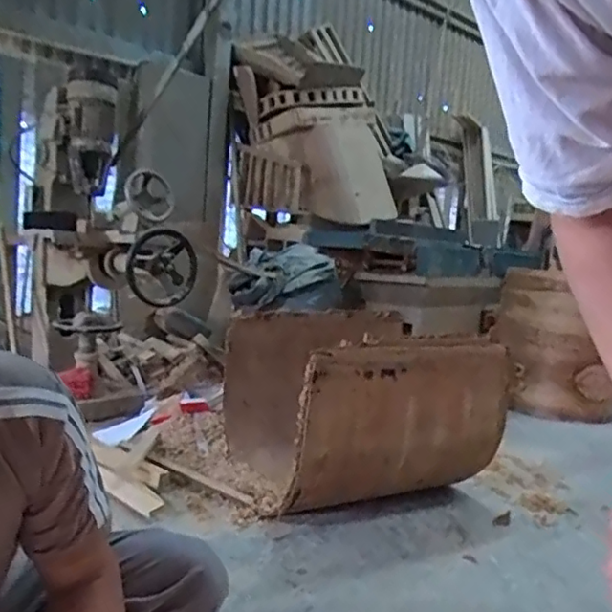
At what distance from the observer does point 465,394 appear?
160.2 cm

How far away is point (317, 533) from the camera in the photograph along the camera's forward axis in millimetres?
1515

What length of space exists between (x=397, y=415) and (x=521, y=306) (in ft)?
4.904

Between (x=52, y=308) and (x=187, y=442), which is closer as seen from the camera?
(x=187, y=442)

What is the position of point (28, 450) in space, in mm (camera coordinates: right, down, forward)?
(-253, 132, 543)

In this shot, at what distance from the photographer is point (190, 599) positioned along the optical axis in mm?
707

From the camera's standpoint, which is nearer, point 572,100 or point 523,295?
point 572,100

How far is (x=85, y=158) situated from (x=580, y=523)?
2.091 m

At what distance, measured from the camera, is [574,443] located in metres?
2.273

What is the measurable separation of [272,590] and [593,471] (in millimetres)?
1323

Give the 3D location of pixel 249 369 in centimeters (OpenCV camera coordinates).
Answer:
(-17.7, 19.7, 185.2)

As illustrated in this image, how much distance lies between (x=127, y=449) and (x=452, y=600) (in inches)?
41.89

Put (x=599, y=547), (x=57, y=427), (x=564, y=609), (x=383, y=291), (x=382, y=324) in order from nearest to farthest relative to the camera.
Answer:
(x=57, y=427) → (x=564, y=609) → (x=599, y=547) → (x=382, y=324) → (x=383, y=291)

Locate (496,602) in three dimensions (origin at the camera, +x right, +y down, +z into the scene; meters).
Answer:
(0.400, 0.622, 1.249)

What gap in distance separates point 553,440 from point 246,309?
136.2 cm

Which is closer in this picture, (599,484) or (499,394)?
(499,394)

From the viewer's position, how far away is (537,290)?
9.108 feet

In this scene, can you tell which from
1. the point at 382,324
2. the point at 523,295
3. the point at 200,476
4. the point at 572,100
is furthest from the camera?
the point at 523,295

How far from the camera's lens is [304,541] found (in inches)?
57.64

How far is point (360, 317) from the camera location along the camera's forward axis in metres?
2.157

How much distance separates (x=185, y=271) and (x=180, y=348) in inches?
33.46

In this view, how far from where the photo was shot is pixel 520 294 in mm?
2785

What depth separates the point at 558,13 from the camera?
0.903 ft
